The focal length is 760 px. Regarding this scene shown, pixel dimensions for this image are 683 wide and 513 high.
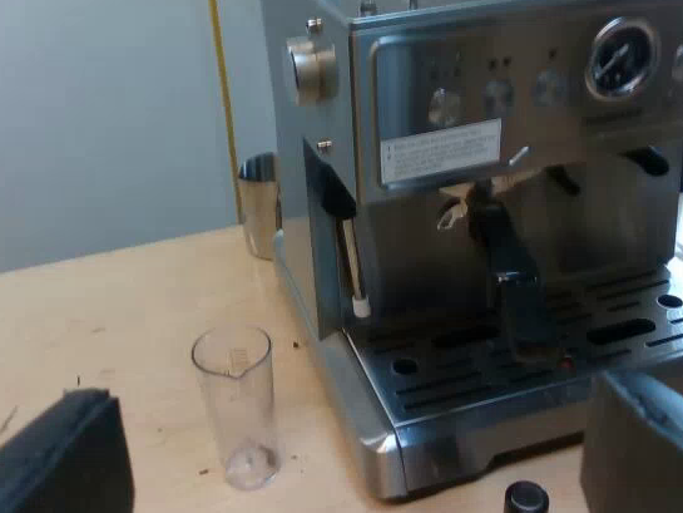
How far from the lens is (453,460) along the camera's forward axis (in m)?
0.51

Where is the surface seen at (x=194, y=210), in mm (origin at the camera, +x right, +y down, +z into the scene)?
(-224, -71, 1161)

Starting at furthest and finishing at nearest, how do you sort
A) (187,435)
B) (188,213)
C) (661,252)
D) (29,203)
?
(188,213), (29,203), (661,252), (187,435)

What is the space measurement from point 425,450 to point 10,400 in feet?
1.16

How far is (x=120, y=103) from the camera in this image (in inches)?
40.98

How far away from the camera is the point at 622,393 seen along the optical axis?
0.348ft

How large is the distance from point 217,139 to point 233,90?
0.08 meters

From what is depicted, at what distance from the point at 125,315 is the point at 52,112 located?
425mm

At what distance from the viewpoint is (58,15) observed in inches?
37.61

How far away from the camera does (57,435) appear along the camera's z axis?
0.10 metres

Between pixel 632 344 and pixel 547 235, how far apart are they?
0.10m

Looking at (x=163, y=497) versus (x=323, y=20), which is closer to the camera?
(x=323, y=20)

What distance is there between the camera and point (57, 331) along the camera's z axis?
702 millimetres

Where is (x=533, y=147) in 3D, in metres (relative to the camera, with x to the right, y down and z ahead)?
(0.106, -0.060, 0.424)

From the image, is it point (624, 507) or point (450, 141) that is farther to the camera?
point (450, 141)

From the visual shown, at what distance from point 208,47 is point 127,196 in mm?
247

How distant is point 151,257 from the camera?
0.80 meters

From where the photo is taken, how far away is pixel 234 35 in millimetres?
1054

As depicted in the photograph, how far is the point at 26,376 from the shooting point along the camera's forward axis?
0.65 m

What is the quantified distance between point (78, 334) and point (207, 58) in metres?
0.50

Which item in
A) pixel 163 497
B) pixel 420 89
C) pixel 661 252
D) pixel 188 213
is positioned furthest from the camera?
pixel 188 213

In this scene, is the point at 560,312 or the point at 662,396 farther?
the point at 560,312

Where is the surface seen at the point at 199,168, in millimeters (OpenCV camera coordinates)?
(-211, -131, 1132)
